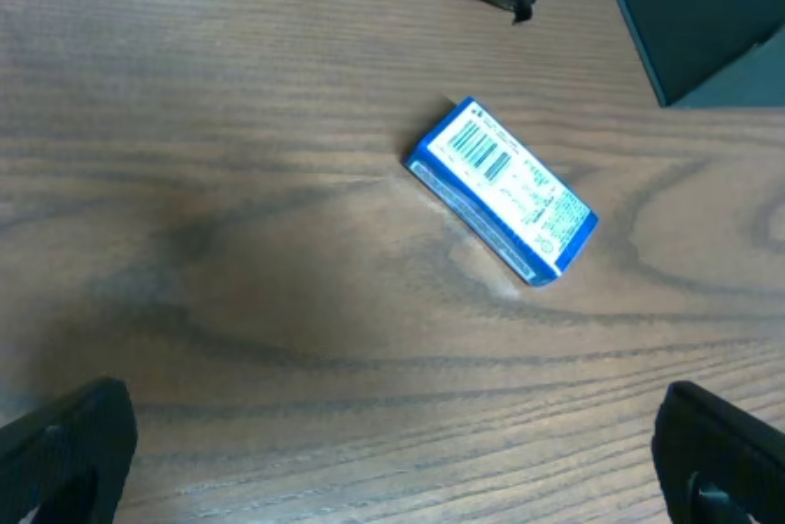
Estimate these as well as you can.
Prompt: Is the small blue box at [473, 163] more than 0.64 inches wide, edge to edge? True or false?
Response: true

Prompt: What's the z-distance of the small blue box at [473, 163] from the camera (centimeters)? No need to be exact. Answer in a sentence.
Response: Seen from the camera, the small blue box at [473, 163] lies at a depth of 23 centimeters.

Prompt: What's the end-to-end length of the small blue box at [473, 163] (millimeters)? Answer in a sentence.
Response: Measured along its longest side, the small blue box at [473, 163] is about 75 millimeters.

